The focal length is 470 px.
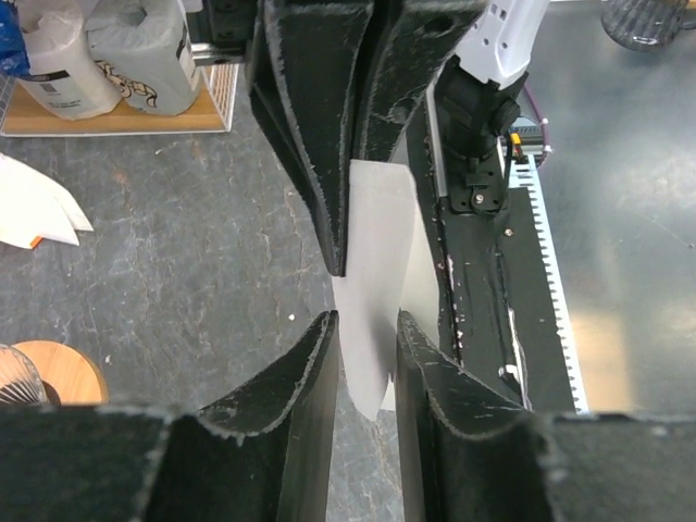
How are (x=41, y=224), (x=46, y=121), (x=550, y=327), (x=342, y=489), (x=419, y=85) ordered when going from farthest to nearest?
(x=46, y=121) → (x=41, y=224) → (x=550, y=327) → (x=342, y=489) → (x=419, y=85)

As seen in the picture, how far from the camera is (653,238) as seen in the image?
549mm

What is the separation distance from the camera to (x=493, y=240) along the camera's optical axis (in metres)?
0.56

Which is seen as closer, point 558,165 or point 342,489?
point 342,489

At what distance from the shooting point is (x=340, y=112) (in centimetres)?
13.2

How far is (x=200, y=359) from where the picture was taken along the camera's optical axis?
51.9 centimetres

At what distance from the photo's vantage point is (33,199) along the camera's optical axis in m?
0.54

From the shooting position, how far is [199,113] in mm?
629

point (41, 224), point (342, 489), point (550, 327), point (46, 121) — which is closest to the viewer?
point (342, 489)

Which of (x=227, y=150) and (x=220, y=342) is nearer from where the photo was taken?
(x=220, y=342)

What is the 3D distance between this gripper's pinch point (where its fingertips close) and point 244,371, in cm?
39.5

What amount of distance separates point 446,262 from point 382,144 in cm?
42.0

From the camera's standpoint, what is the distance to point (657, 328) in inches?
20.00

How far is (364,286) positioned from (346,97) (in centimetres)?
6.4

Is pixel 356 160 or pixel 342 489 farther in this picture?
pixel 342 489

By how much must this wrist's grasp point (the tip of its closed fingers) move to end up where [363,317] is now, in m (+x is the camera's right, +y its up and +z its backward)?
(0.000, -0.001, -0.020)

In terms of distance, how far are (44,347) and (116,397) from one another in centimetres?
15.0

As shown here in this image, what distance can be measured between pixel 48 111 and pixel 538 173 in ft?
2.09

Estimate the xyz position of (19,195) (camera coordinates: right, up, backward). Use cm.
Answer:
(-36.3, 7.3, -53.3)

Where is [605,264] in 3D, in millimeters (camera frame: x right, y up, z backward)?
(304, -4, -539)

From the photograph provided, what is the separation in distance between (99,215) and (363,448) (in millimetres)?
420

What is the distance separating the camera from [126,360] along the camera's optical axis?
522 millimetres

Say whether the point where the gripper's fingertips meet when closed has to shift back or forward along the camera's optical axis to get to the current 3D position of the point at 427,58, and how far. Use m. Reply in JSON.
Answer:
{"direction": "back", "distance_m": 0.030}

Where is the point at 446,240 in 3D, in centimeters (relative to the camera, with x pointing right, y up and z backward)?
(11.8, 2.4, -55.9)

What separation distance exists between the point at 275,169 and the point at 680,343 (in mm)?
518

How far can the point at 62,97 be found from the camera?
0.59m

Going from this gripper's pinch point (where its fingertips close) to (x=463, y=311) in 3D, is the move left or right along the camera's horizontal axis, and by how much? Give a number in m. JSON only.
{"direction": "right", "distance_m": 0.126}
